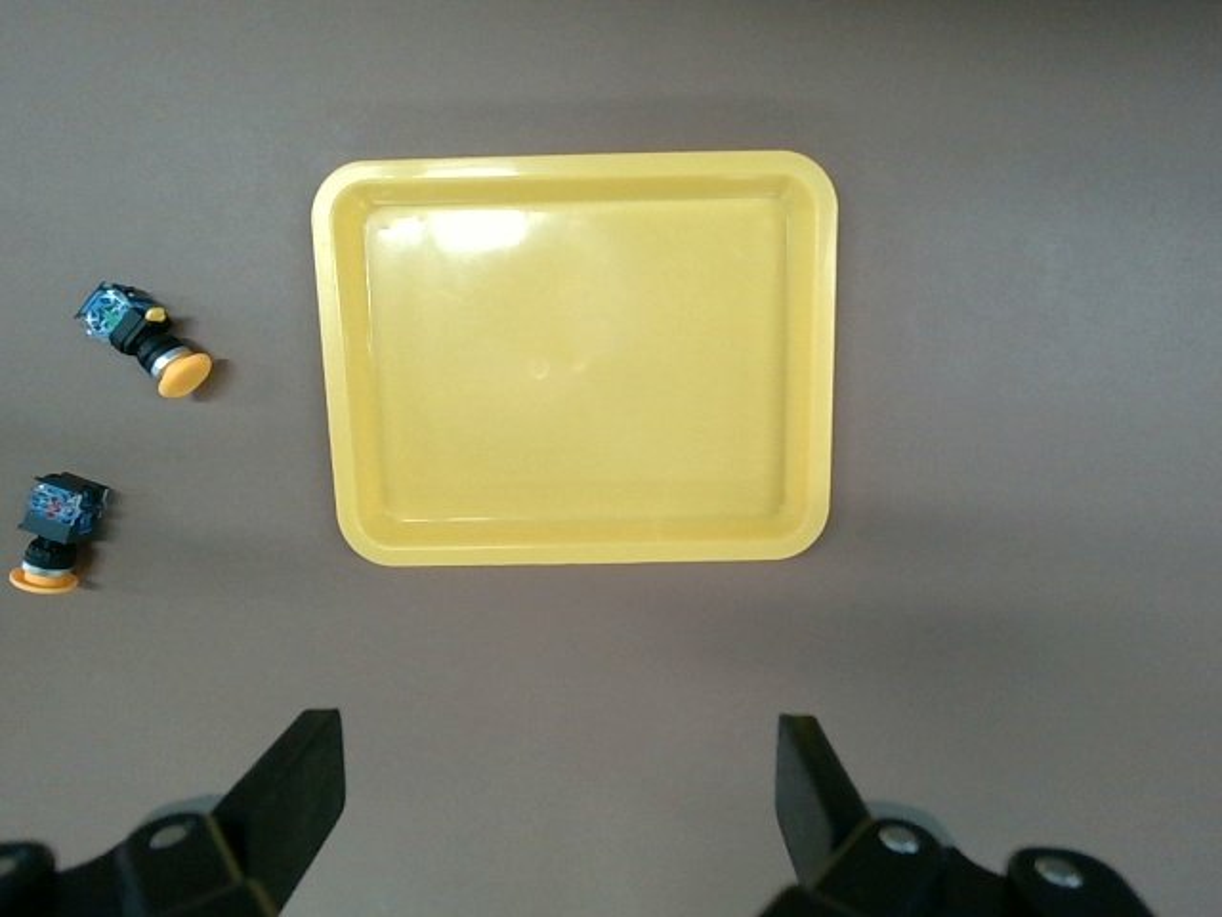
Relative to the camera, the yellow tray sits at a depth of 507 millimetres.
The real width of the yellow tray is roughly 335 millimetres.
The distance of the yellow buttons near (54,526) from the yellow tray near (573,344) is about 380 millimetres.
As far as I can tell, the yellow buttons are 505 millimetres from the camera.
